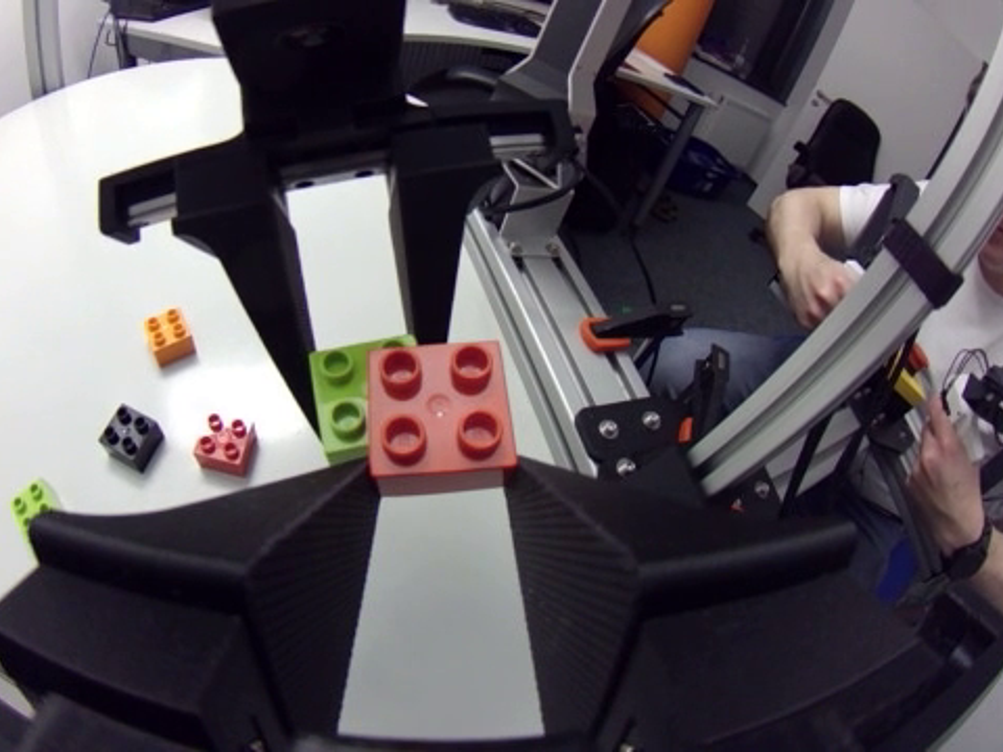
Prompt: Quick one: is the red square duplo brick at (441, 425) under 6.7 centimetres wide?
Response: Yes.

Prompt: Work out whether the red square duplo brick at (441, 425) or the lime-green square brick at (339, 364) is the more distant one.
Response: The lime-green square brick.

